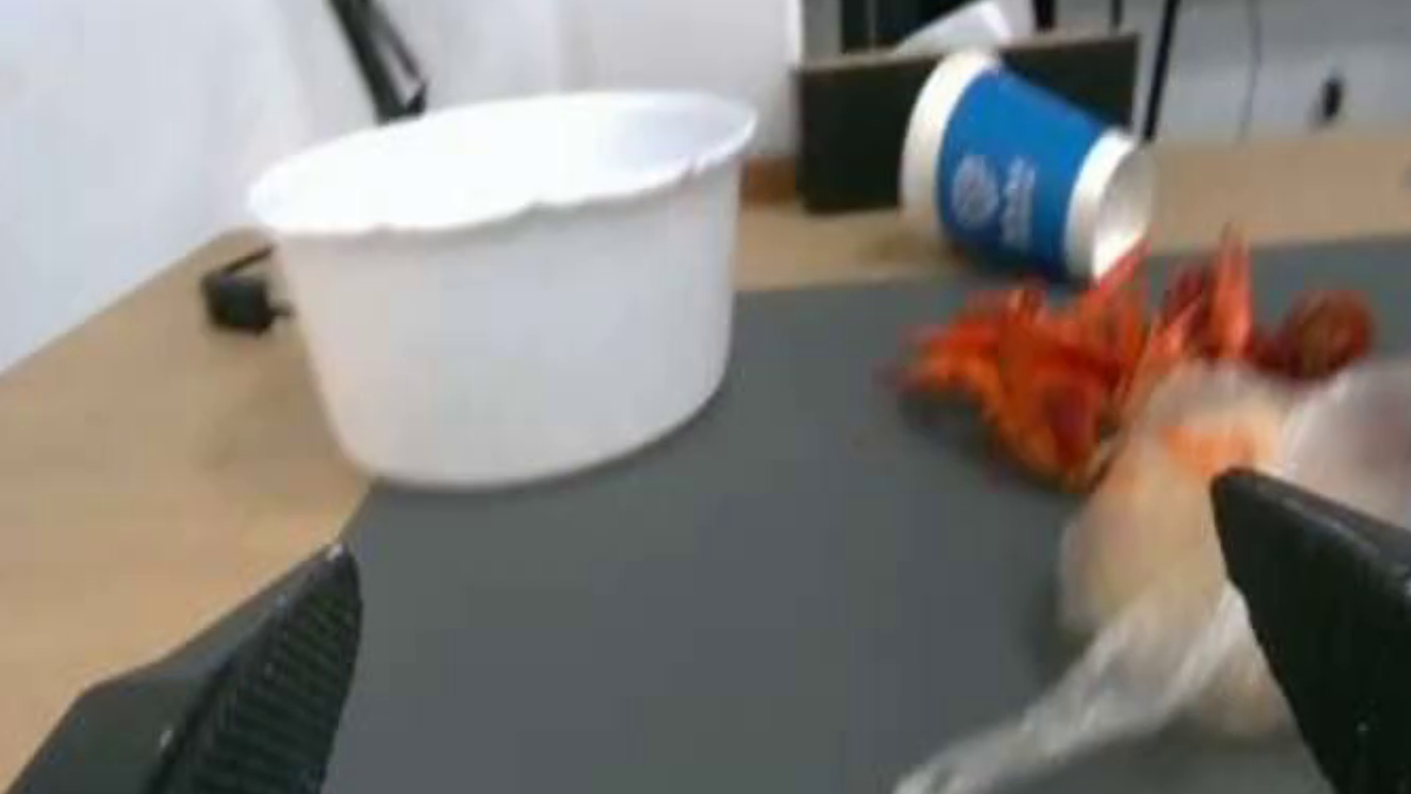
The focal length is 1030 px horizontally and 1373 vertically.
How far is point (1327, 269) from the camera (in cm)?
53.4
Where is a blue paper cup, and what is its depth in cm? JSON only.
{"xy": [1014, 174], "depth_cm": 54.3}
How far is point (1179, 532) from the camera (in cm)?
25.4
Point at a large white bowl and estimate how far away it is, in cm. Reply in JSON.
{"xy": [506, 269], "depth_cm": 37.9}
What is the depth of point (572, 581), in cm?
36.2
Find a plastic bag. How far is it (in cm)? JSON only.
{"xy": [1156, 604], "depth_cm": 24.4}
